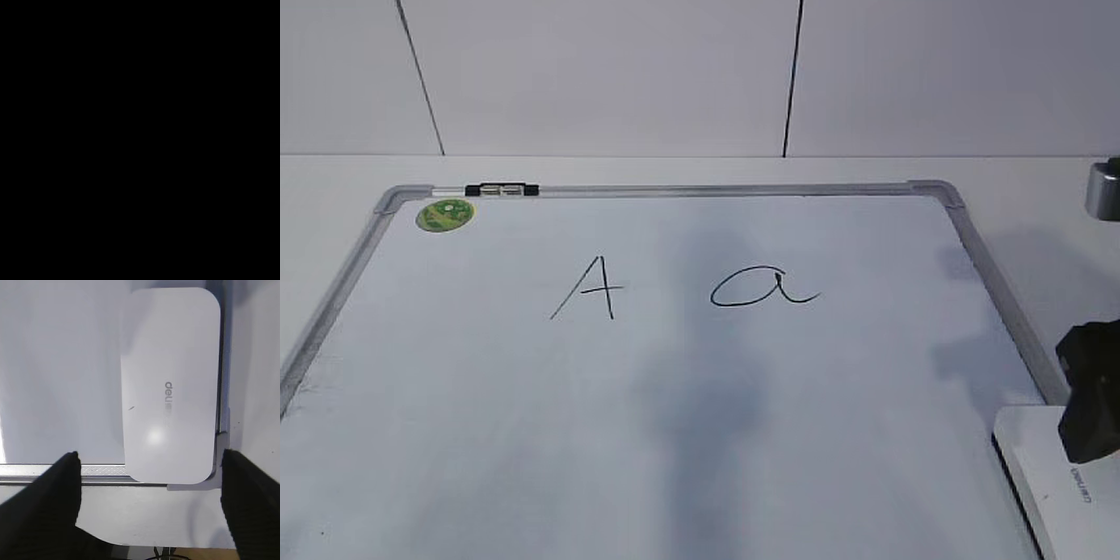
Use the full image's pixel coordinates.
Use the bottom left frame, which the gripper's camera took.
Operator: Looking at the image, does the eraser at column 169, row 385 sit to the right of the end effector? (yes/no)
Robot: Yes
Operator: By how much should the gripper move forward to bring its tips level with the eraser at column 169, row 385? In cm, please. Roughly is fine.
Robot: 7cm
